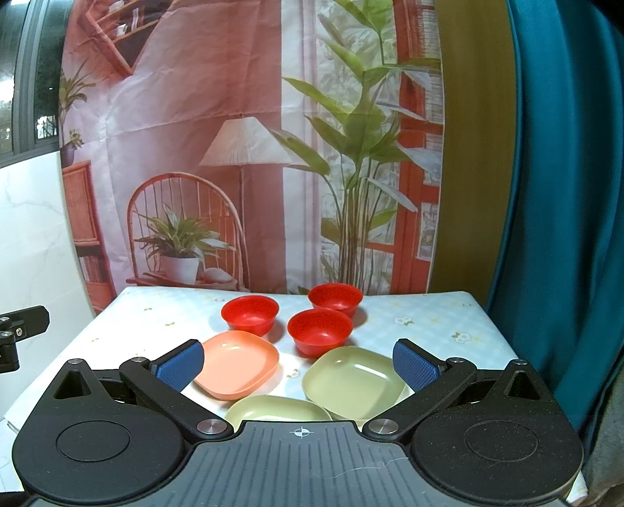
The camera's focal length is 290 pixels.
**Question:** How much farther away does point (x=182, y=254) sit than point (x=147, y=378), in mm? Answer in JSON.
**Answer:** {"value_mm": 757}

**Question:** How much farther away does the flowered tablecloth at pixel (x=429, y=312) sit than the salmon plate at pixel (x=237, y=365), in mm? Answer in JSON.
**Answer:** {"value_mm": 141}

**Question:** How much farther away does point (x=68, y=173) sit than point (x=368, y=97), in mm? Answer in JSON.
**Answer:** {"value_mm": 179}

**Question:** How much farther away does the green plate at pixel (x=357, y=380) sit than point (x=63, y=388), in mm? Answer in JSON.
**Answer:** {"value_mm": 387}

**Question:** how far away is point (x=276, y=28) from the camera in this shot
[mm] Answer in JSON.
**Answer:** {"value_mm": 529}

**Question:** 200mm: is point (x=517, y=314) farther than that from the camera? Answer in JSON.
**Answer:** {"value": true}

